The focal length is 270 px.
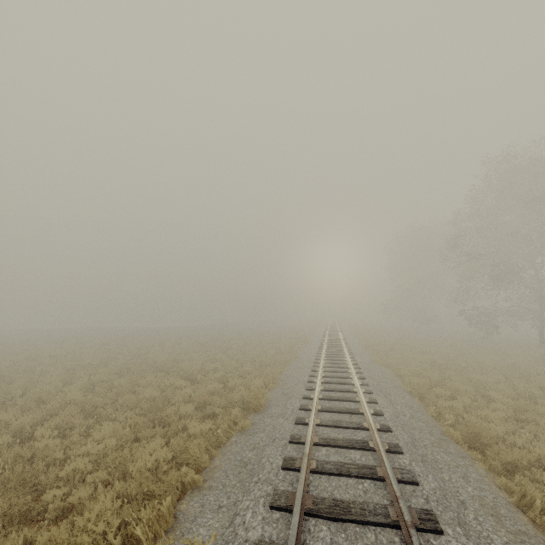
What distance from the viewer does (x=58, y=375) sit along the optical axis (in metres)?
14.4

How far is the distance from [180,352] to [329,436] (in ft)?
59.2

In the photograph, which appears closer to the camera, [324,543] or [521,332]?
[324,543]

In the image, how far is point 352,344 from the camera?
80.6ft

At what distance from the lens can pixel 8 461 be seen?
5914 millimetres

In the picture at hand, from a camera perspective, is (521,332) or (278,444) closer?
(278,444)

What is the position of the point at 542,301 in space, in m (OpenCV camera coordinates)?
(21.71, 2.37, 21.95)

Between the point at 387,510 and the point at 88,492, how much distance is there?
18.2 ft

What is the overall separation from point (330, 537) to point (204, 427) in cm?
480

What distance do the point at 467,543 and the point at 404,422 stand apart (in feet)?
14.4

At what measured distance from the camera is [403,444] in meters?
6.32

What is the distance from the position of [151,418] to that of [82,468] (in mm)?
2878

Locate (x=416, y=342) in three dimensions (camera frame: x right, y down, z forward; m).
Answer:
(14.27, 6.94, 26.94)

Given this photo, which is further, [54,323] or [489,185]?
[54,323]

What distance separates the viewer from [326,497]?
448cm

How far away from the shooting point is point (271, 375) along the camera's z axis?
523 inches

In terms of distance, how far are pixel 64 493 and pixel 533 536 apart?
26.9 ft

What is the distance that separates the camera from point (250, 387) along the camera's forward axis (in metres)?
11.9

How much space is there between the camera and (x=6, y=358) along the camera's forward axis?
63.0ft

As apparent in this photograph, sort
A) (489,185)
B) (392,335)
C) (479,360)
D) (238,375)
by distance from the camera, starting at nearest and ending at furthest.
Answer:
(238,375)
(479,360)
(489,185)
(392,335)

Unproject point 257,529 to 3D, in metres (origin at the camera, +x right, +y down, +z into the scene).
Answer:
(-0.21, 3.69, 3.91)

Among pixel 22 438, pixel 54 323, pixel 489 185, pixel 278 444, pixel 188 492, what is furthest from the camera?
pixel 54 323
